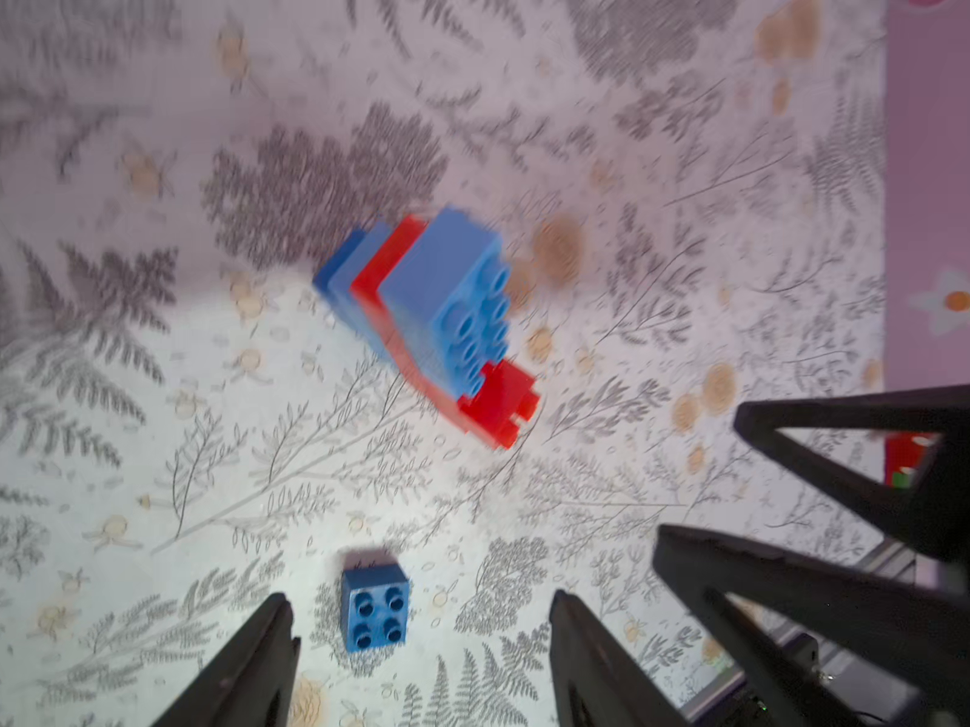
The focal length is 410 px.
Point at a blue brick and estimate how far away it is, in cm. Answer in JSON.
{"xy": [376, 589], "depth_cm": 20.5}
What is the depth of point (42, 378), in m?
0.160
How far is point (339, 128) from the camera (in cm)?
19.0
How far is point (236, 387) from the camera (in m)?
0.190
